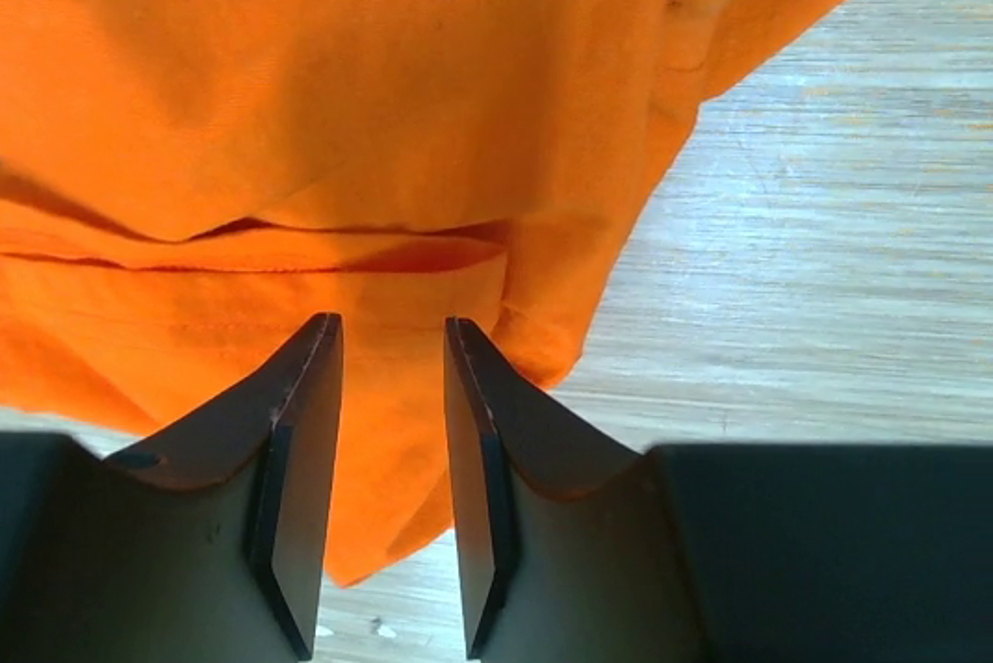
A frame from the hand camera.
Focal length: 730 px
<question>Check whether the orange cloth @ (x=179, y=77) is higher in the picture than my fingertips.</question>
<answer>Yes.</answer>
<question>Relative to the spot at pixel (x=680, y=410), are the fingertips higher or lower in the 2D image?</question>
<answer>The fingertips are higher in the 2D image.</answer>
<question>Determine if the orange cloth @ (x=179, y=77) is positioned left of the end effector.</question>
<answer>yes</answer>
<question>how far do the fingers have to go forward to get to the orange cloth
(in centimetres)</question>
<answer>Around 1.5 centimeters forward.</answer>
